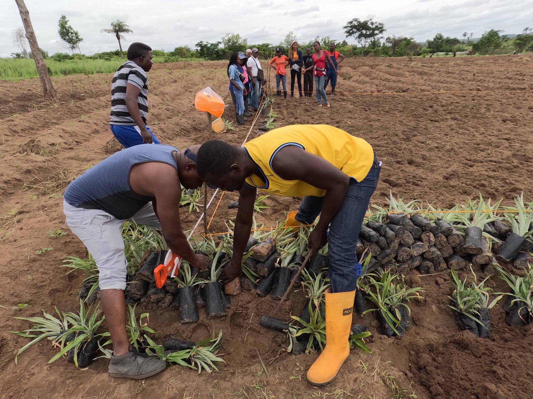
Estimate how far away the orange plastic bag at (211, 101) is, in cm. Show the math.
Edge pixels: (195, 96), (224, 106)
True size ≈ 30.0 cm
Size in the image = √((224 − 195)² + (106 − 96)²) = 31 px
Focal length ≈ 300 px
Depth = focal length × true size / size in the image = 300 × 30.0 / 31 = 290.3 cm
